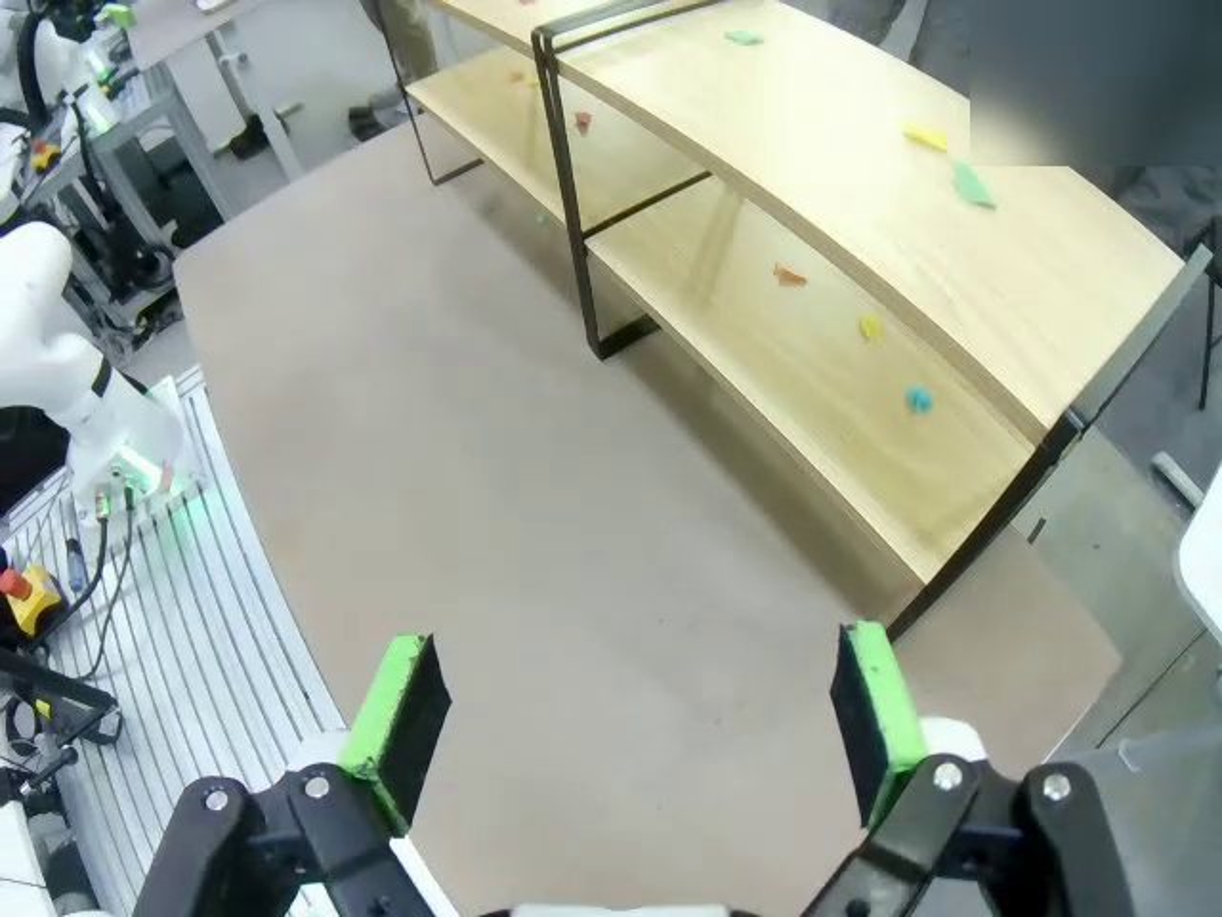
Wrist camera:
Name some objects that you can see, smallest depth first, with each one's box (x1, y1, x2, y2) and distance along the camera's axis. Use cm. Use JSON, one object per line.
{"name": "wooden shelf", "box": [559, 0, 1182, 437], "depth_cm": 29.1}
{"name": "green paper piece", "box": [953, 160, 997, 208], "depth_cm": 33.3}
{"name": "yellow paper piece", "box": [903, 124, 949, 153], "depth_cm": 35.3}
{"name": "wooden shelf", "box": [590, 178, 1031, 583], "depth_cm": 46.5}
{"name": "wooden shelf", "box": [409, 48, 701, 227], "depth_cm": 71.6}

